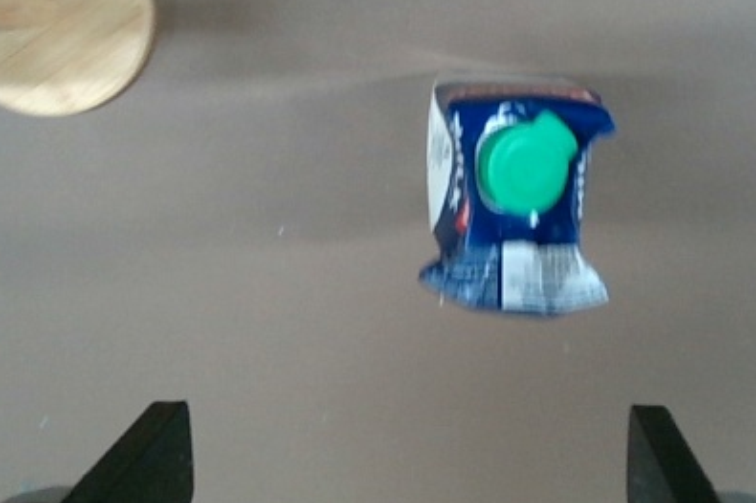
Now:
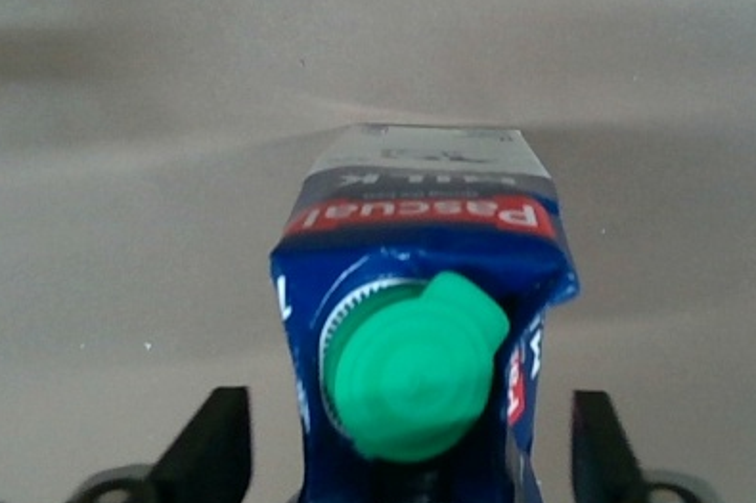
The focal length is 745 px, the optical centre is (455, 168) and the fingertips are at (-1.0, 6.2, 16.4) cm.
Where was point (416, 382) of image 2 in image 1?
[529, 170]
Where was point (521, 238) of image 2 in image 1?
[583, 104]
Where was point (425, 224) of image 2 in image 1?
[529, 95]
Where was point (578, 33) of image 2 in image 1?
[609, 7]
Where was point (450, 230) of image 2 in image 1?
[544, 99]
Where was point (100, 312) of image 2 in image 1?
[248, 203]
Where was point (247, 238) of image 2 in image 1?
[358, 152]
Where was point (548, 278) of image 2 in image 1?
[597, 125]
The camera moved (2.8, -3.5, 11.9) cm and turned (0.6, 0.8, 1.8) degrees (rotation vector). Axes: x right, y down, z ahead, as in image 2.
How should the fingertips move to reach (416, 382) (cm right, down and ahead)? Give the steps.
In image 1: (529, 170)
Lens distortion: small
With the camera's turn undone = (529, 170) rotated by (-0.6, -0.8, -1.8) degrees = (519, 176)
Shift in y = 176 - 382 = -206 px
Pixels from centre = 176 - 168 = 8 px
Depth = (focal length * move down - pixels from centre * move ahead) / shift = (745 * (-3.5) - 8 * 11.9) / (-206) = (-2607.5 - 95.2) / (-206) = -2702.7 / (-206) = 13.1 cm
Right of the camera = (x - centre x) * depth / focal length = (416 - 455) * 13.1 / 745 = -0.7 cm
Down from the camera = (y - centre y) * depth / focal length = (382 - 168) * 13.1 / 745 = 3.8 cm
Offset = (right, down, depth) - fingertips = (-0.7, 3.8, 13.1) - (-1.0, 6.2, 16.4) = (0.3, -2.4, -3.3) cm
If I closed now, would that point be between the fingertips? no
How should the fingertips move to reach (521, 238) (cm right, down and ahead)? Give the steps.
In image 1: (583, 104)
Lens distortion: small
With the camera's turn undone = (583, 104) rotated by (-0.6, -0.8, -1.8) degrees = (570, 108)
Shift in y = 108 - 238 = -130 px
Pixels from centre = 108 - 168 = -60 px
Depth = (focal length * move down - pixels from centre * move ahead) / shift = (745 * (-3.5) - (-60) * 11.9) / (-130) = (-2607.5 - (-714)) / (-130) = -1893.5 / (-130) = 14.6 cm
Right of the camera = (x - centre x) * depth / focal length = (521 - 455) * 14.6 / 745 = 1.3 cm
Down from the camera = (y - centre y) * depth / focal length = (238 - 168) * 14.6 / 745 = 1.4 cm
Offset = (right, down, depth) - fingertips = (1.3, 1.4, 14.6) - (-1.0, 6.2, 16.4) = (2.3, -4.8, -1.8) cm
If I closed now, would that point be between the fingertips? no
